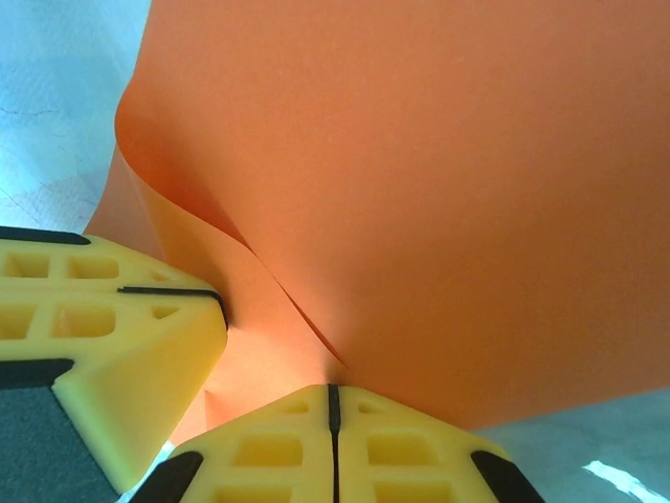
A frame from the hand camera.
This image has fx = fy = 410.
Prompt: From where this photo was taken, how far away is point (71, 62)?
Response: 4 inches.

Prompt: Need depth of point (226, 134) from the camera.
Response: 3 inches.

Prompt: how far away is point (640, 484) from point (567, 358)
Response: 1 inch.

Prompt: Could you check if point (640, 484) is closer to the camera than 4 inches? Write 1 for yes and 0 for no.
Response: 1

